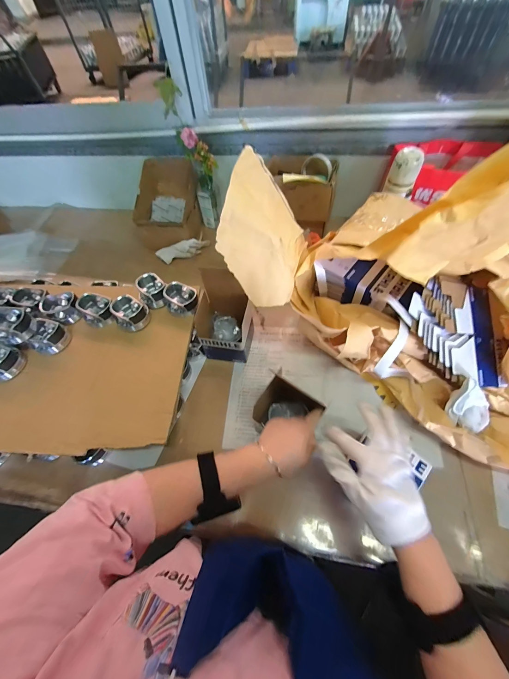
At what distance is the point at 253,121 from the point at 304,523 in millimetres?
904

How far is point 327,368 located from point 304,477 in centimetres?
23.3

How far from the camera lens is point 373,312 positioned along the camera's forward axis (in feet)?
1.812

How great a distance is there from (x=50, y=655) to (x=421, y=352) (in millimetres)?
581

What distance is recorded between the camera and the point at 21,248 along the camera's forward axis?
827 millimetres

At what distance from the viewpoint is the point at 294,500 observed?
18.91 inches

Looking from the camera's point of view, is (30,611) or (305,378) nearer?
(30,611)

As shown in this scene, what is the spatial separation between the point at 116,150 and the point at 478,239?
982 millimetres

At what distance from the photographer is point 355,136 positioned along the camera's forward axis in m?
0.706

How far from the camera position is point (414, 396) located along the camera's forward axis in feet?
1.674

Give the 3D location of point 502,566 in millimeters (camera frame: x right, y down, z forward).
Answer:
(378, 345, 411)

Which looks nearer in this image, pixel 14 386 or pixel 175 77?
pixel 14 386

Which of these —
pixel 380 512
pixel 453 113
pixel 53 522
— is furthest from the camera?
pixel 453 113

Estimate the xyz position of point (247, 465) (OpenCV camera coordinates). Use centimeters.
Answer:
(-0.9, 16.1, 34.4)

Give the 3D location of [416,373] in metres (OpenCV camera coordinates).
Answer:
(0.304, 0.064, 0.504)

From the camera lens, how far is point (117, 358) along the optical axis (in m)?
0.577

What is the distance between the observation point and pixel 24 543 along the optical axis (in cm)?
22.5

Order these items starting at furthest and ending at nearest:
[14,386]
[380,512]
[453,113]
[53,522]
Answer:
[453,113], [14,386], [380,512], [53,522]

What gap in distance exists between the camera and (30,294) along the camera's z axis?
0.625 meters

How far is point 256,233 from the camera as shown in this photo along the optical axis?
421mm

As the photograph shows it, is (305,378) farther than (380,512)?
Yes

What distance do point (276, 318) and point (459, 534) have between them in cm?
52.1

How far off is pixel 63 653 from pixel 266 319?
594 mm
